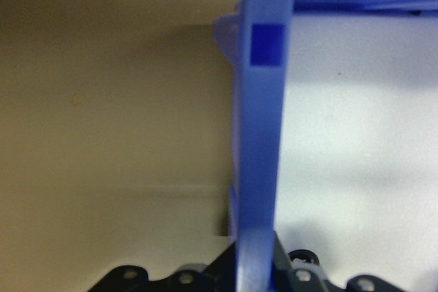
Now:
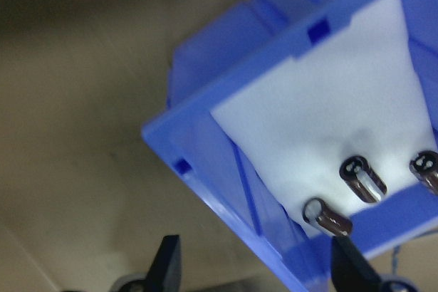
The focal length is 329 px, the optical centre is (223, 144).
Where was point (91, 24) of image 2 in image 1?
out of view
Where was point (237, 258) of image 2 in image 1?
out of view
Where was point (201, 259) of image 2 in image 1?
out of view
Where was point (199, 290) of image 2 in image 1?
out of view
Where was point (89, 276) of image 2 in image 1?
out of view
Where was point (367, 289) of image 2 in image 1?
on the gripper
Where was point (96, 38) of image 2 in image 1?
out of view
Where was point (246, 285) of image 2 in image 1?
out of view
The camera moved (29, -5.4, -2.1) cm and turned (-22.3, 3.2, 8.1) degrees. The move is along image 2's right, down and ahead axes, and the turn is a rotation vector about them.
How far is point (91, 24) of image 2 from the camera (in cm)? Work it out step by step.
Same point in image 1: out of view, so can't triangulate
Depth by eye ≈ 24.6 cm
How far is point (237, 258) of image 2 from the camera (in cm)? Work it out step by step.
Same point in image 1: out of view, so can't triangulate
Depth by eye ≈ 42.3 cm
